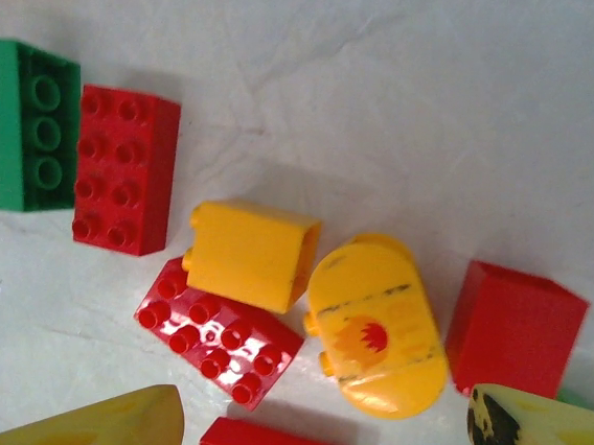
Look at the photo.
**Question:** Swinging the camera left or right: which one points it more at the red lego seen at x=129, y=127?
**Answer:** Left

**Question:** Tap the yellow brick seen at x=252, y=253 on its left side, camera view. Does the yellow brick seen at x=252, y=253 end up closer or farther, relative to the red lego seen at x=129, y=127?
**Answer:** Farther

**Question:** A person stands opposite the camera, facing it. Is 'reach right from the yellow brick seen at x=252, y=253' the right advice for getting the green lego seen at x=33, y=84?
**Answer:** Yes

